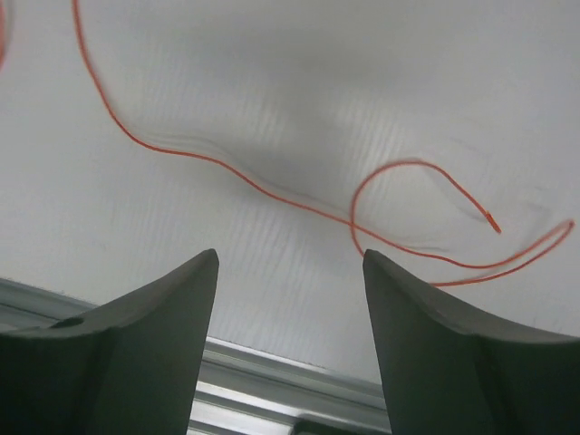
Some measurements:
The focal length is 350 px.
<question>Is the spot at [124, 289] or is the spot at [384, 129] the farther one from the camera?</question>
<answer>The spot at [124, 289] is the more distant one.</answer>
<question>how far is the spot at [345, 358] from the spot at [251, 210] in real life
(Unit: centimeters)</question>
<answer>About 12.9 centimetres, straight-line.</answer>
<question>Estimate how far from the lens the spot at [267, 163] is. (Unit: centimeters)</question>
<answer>The camera is 22.0 centimetres from the spot at [267, 163].</answer>
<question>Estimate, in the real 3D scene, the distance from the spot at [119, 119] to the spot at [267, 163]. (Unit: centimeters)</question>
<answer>Around 9.5 centimetres, point to point.</answer>
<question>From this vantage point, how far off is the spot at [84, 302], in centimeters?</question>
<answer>Roughly 25.2 centimetres.</answer>
